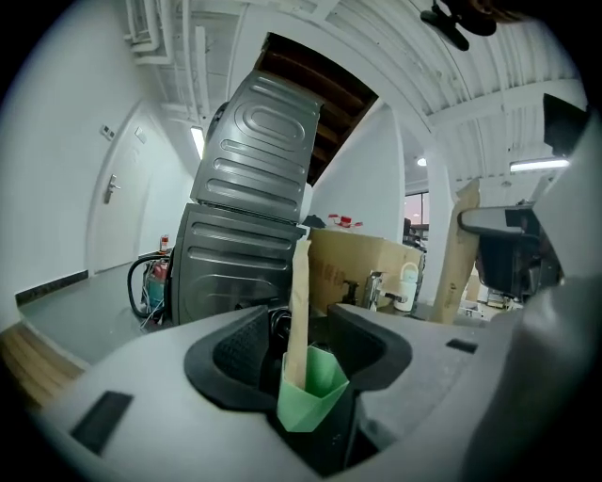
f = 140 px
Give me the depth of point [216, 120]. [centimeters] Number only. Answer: 48.7
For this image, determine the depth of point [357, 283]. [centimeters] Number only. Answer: 55.1
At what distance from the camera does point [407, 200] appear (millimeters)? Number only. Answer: 5228
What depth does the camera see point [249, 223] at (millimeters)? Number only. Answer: 552
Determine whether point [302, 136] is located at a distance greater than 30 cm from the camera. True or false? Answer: True.
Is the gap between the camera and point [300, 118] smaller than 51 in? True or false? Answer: True.
